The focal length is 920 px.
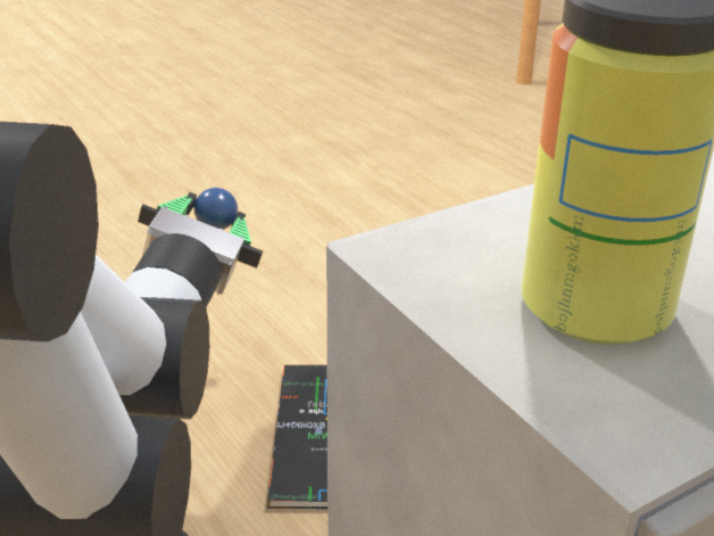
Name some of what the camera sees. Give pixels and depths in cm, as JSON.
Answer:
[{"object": "ball", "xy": [216, 207], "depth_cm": 90.1}, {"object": "jar", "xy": [625, 153], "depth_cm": 36.7}]

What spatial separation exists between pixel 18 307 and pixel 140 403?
1.163 ft

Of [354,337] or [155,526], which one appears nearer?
[354,337]

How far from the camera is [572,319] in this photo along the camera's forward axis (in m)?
0.414

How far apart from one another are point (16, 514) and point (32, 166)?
0.979 ft

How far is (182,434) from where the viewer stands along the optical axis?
641 millimetres

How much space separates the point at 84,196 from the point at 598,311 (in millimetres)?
243

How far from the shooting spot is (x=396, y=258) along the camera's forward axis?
0.485 meters

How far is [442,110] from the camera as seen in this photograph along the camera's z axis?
1.552m

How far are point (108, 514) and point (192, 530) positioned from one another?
0.619 feet

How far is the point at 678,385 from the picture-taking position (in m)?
0.397

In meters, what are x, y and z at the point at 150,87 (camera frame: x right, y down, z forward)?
(-0.361, -0.317, 1.623)

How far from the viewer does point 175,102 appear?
5.121ft

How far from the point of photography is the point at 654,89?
0.351m

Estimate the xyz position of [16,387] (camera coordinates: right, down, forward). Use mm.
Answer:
(-167, 59, 458)

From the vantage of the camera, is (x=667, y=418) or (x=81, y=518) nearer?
(x=667, y=418)

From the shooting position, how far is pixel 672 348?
41.9cm
